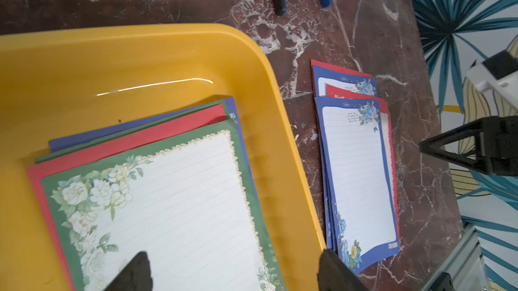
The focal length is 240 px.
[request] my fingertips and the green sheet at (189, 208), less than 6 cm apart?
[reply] no
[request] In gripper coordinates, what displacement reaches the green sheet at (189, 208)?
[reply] left by 4.3 cm, down by 8.1 cm and forward by 10.7 cm
